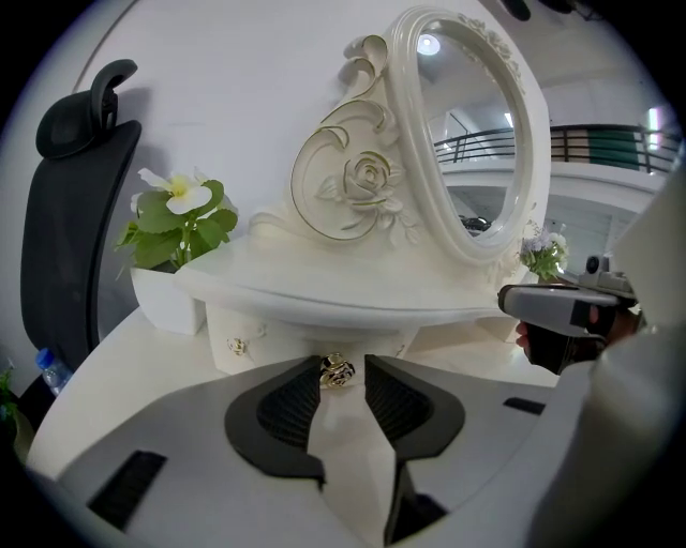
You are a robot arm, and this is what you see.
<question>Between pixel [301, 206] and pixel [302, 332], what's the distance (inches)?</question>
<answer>5.3</answer>
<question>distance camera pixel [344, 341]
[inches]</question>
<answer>4.2</answer>
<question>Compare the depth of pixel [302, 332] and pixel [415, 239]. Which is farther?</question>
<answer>pixel [415, 239]</answer>
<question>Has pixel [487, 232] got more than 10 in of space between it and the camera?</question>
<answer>Yes</answer>
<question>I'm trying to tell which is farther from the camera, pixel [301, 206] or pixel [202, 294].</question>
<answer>pixel [301, 206]</answer>
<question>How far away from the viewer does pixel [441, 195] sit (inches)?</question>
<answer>8.0</answer>
